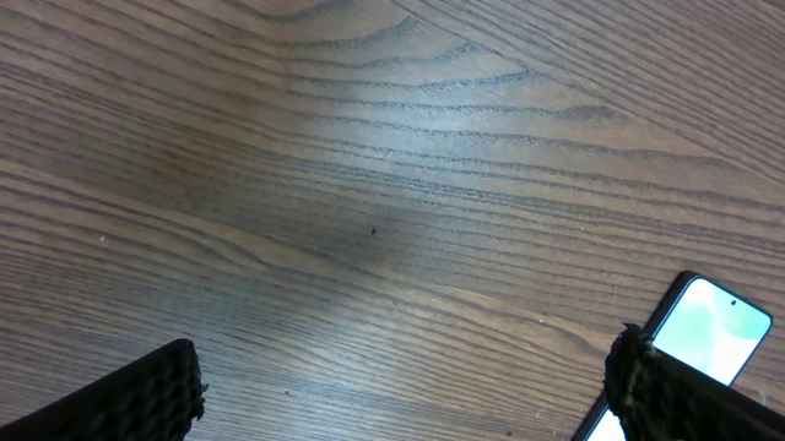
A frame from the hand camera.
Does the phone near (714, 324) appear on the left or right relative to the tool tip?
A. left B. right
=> B
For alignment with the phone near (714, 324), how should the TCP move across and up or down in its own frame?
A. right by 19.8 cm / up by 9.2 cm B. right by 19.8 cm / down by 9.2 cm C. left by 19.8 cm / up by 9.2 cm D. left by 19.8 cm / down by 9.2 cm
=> B
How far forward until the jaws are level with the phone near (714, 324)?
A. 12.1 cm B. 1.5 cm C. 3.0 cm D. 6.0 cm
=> A
